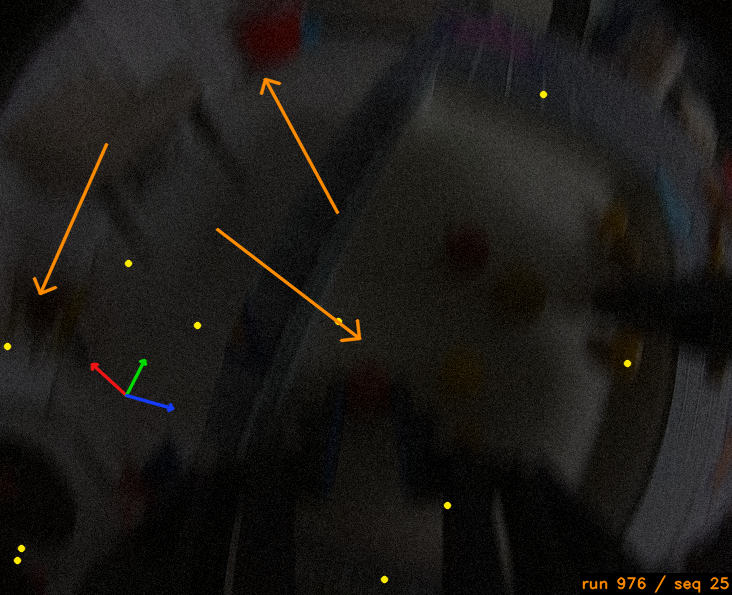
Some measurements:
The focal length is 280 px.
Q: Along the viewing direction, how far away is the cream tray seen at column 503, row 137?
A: That's 16.0 cm.
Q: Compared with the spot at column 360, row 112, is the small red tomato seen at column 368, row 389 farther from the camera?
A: no
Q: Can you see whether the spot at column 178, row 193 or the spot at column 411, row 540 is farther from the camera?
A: Farther: the spot at column 178, row 193
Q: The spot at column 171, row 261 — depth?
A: 76.5 cm, roughly.
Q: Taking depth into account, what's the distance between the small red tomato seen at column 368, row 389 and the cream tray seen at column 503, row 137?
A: Somewhere around 19.3 cm.
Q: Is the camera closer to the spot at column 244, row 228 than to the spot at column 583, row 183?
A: no
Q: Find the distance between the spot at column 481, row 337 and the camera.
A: Looks like 12.8 cm.
